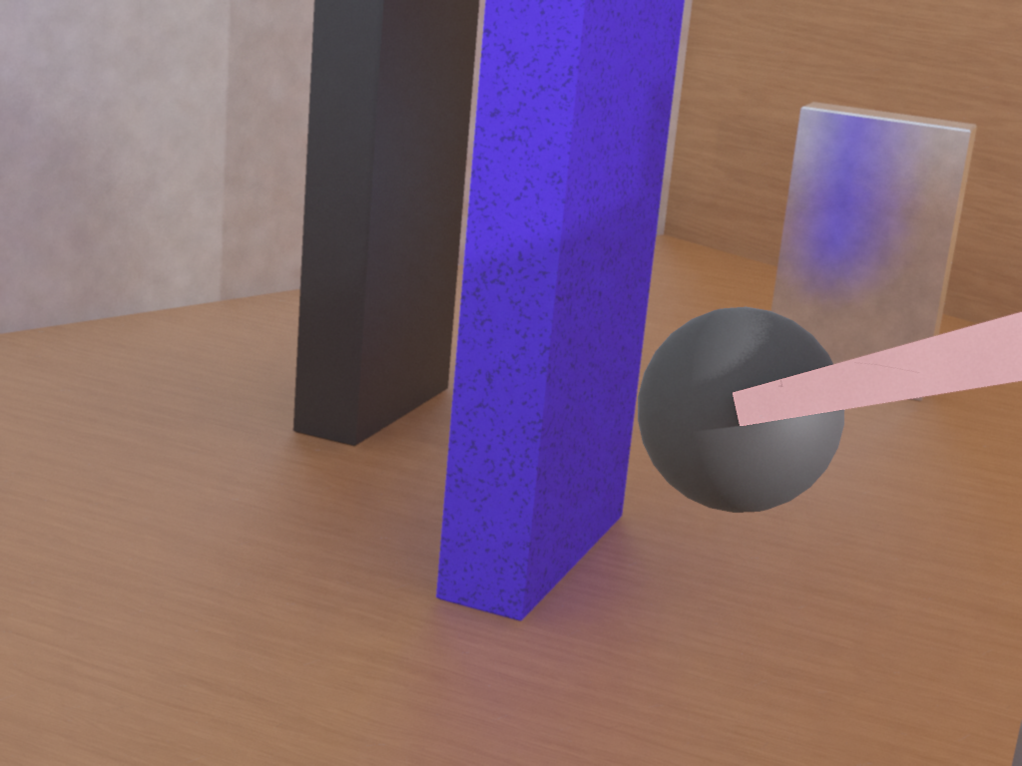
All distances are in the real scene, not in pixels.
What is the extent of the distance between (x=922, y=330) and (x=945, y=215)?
269mm

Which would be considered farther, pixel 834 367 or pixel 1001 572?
pixel 1001 572

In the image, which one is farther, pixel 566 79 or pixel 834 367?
pixel 566 79

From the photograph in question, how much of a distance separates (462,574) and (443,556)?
4.1 centimetres

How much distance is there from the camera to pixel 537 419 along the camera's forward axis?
89.40 inches

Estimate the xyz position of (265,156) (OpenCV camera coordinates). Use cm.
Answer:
(-60.8, -56.4, 386.8)

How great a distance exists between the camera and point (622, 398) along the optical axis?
2643 millimetres

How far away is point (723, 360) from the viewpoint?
338 mm

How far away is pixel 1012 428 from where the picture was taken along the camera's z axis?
11.456 ft

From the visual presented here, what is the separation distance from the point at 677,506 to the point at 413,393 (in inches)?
25.54

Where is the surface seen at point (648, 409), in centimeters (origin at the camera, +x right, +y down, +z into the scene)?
(3.1, 0.6, 34.9)

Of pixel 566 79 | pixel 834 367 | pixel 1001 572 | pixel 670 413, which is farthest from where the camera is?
pixel 1001 572

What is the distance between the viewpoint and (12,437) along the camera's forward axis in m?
2.902

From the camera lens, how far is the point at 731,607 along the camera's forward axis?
248.6cm

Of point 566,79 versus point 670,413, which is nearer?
point 670,413

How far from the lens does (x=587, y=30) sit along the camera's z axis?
6.936 feet

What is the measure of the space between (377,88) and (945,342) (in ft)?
8.405

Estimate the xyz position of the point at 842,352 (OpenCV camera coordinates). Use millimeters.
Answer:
(779, -71, 3656)

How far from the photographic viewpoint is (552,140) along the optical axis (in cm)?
215.1

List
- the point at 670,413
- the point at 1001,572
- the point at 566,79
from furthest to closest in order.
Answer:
the point at 1001,572 > the point at 566,79 > the point at 670,413

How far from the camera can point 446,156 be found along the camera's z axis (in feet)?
10.289

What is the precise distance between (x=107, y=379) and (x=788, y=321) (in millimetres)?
3045

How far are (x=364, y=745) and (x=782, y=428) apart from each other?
1.747 metres
